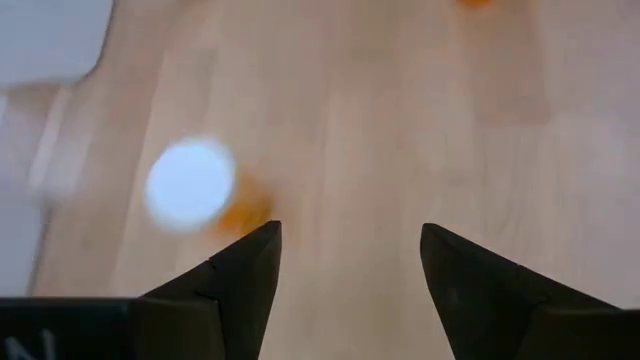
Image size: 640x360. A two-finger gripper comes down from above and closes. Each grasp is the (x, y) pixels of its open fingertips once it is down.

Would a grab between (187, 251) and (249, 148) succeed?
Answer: Yes

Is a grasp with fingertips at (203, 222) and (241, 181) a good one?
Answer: No

